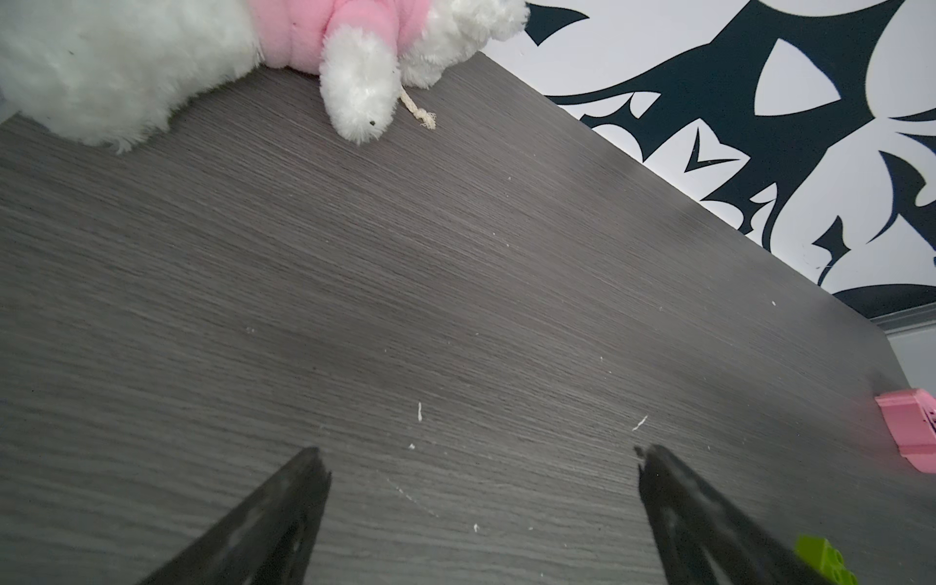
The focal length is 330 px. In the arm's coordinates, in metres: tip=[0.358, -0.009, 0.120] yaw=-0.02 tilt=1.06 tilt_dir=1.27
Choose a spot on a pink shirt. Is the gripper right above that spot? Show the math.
Pink shirt: at (294, 25)
Where the gripper would land: (390, 474)
Error right in the picture ≈ -0.104 m
Error up in the picture ≈ 0.221 m
Picture right, in the arm's axes = (cos(yaw), sin(yaw)) = (cos(-0.02), sin(-0.02)) = (1.000, -0.020)
Picture up, in the arm's axes = (-sin(yaw), cos(yaw)) = (0.020, 1.000)
Move = error right * picture right + error up * picture up = -0.104 * (1.000, -0.020) + 0.221 * (0.020, 1.000) = (-0.100, 0.223) m
Goal = tip + move = (0.358, -0.009) + (-0.100, 0.223) = (0.258, 0.214) m
Length of the move = sqrt((-0.100)^2 + 0.223^2) = 0.244 m
Lined up (within 0.02 m)? 0.244 >= 0.02, so no
